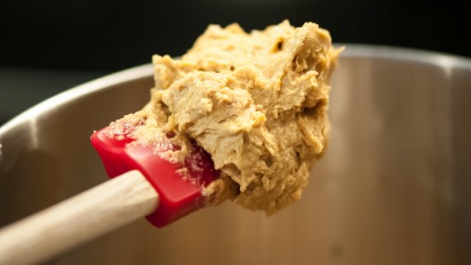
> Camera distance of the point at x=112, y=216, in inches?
It's about 13.8 inches away.
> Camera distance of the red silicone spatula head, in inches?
It's about 15.0 inches away.
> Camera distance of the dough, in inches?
It's about 15.6 inches away.
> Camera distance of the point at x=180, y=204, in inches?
It's about 14.8 inches away.
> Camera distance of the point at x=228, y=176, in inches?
It's about 15.7 inches away.
